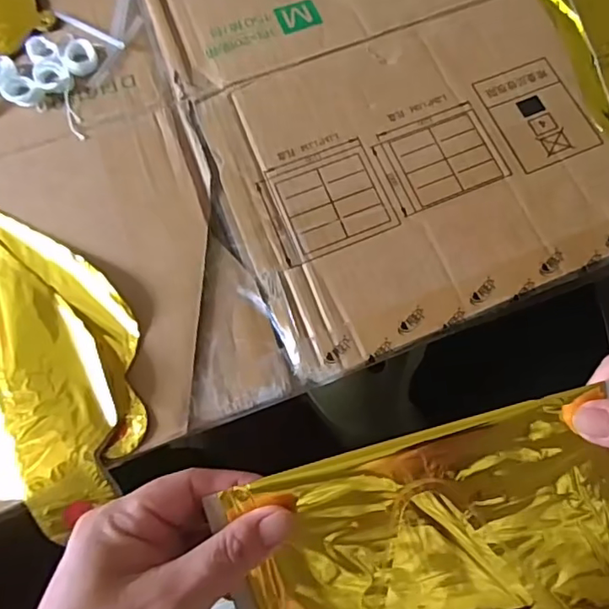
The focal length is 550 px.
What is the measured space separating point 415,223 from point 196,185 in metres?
0.162

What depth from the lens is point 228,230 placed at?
401mm

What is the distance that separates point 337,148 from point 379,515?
10.49 inches

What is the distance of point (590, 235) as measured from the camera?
0.345 metres

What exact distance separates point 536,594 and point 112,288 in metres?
0.308

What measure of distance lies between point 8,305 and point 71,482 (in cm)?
13.0

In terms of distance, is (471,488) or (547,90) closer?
(471,488)

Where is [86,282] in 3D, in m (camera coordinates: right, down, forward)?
(-0.136, -0.015, 0.391)

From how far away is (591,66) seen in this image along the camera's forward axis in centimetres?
38.9

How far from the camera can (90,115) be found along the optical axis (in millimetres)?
463

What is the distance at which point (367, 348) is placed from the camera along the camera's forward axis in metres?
0.349

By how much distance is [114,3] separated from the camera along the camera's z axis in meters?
0.512

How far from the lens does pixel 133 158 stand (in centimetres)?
43.5

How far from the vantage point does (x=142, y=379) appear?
0.366 metres

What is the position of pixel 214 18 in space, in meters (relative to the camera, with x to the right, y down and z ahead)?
(-0.071, -0.242, 0.483)

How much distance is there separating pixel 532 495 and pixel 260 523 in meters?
0.122

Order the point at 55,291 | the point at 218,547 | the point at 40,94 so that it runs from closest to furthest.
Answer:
the point at 218,547 < the point at 55,291 < the point at 40,94

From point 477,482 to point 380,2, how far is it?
0.403m

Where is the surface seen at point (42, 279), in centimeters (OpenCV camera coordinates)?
(-16.8, -1.7, 40.6)

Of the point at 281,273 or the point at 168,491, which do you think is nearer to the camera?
the point at 168,491

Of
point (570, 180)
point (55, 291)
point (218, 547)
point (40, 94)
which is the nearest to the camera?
point (218, 547)

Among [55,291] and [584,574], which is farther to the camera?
[55,291]

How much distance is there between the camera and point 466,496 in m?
0.237
